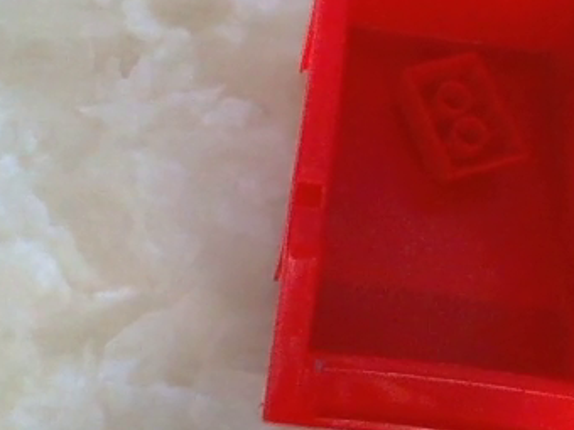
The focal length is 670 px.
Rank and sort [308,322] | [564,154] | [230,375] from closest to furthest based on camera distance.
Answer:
[308,322] → [230,375] → [564,154]

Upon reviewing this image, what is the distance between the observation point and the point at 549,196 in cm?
26.8

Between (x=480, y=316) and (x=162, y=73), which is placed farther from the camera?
(x=162, y=73)

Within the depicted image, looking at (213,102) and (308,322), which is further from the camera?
(213,102)

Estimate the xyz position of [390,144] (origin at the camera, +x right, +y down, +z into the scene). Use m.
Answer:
(0.042, -0.029, 0.269)

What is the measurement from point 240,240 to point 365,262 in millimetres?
48

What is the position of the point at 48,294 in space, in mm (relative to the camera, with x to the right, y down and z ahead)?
(-87, 29, 243)

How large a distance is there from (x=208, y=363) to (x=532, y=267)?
126 millimetres

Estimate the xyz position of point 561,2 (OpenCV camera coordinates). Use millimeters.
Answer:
(106, -82, 253)

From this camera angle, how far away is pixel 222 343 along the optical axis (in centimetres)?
24.3

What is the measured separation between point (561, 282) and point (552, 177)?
0.141ft

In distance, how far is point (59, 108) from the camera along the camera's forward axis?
26.7 cm

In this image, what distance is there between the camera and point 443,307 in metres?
0.250

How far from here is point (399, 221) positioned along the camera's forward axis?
259 millimetres

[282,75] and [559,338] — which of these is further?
[282,75]

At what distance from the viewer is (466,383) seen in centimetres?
19.7

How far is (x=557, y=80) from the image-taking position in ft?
0.899

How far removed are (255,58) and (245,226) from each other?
0.077 metres

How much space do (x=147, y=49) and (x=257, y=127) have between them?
0.060 metres

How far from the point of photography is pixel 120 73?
27.5 centimetres

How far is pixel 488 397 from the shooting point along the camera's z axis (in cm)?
20.0

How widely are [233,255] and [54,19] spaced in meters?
0.133

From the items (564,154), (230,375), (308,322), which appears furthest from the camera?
(564,154)
